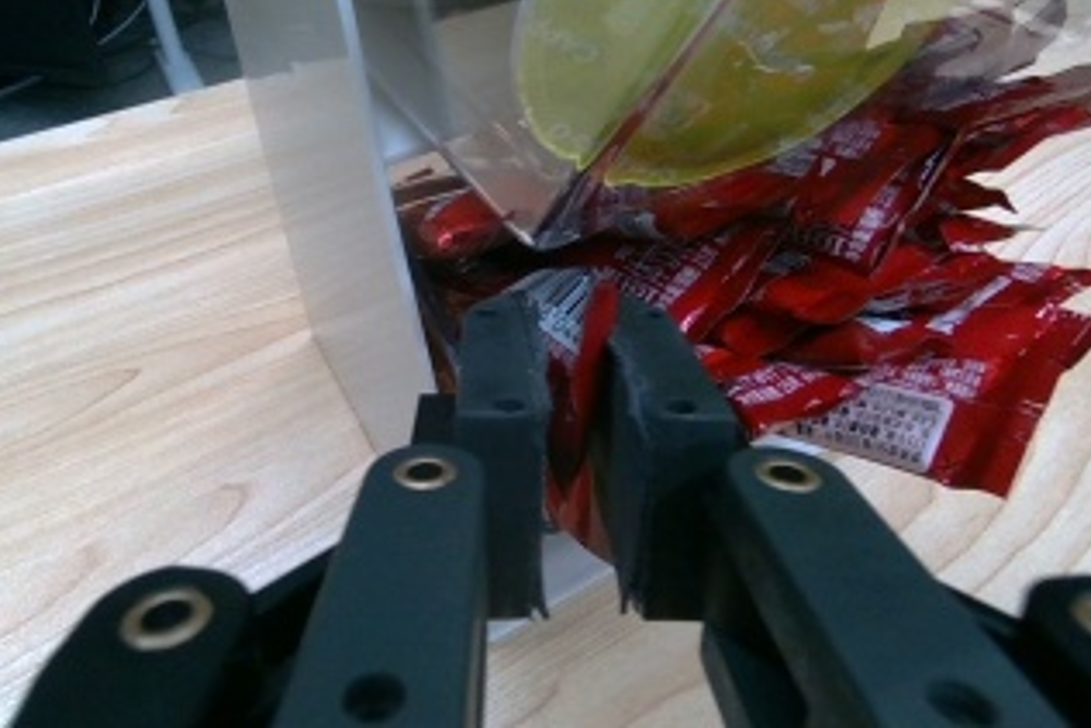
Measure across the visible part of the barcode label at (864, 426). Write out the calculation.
Actual size ≈ 1.2 cm
Edges: (857, 452), (876, 385)
Size in the image = √((876 − 857)² + (452 − 385)²) = 70 px
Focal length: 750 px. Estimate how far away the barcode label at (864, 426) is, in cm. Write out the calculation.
Depth = focal length × actual size / size in the image = 750 × 1.2 / 70 = 12.9 cm
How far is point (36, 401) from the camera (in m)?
0.244
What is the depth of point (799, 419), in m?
0.127
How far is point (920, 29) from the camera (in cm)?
9.2
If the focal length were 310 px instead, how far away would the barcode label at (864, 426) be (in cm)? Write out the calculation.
Depth = focal length × actual size / size in the image = 310 × 1.2 / 70 = 5.3 cm
